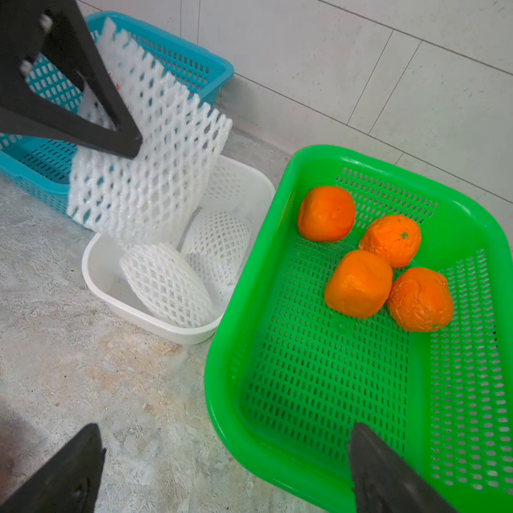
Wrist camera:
Where would you grab the orange at pixel (358, 287), its right or left side, to pull it out toward the nearest side edge of the image?
[A] right [B] left
A
If you swept your gaze across the photo from one side edge to the other, which edge, right or left, should you start from to reach the orange at pixel (358, 287) as late as possible?
[A] left [B] right
A
